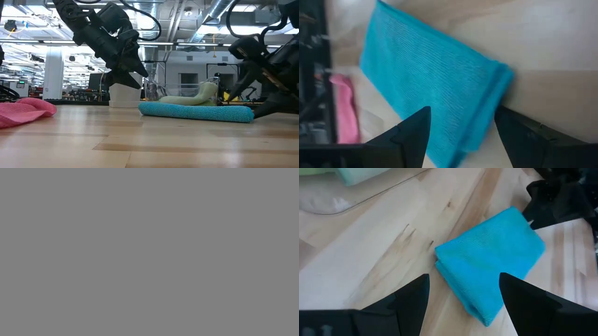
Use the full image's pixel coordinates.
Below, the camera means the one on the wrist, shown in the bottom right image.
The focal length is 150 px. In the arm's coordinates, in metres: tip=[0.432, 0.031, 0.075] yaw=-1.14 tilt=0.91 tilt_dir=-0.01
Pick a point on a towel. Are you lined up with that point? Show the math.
Towel: pixel (490, 263)
Going straight down, the gripper lands at: (427, 296)
Offset right in the picture ≈ 0.075 m
Offset up in the picture ≈ 0.045 m
Picture right, in the arm's axes = (cos(yaw), sin(yaw)) = (cos(-1.14), sin(-1.14)) = (0.418, -0.909)
Picture up, in the arm's axes = (-sin(yaw), cos(yaw)) = (0.909, 0.418)
Move = offset right × picture right + offset up × picture up = 0.075 × (0.418, -0.909) + 0.045 × (0.909, 0.418) = (0.072, -0.049) m
New position = tip + move = (0.432, 0.031) + (0.072, -0.049) = (0.504, -0.018) m
Distance to move = √(0.072² + (-0.049)²) = 0.087 m
Lined up (within 0.02 m)? 0.087 ≥ 0.02, so no
